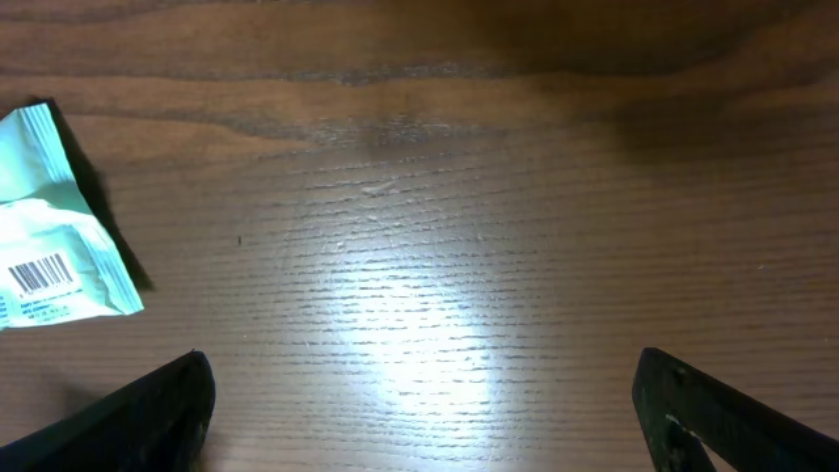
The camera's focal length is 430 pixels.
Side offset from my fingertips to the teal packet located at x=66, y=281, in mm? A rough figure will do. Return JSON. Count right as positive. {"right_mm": -140}
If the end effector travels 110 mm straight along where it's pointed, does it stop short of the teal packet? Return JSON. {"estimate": false}
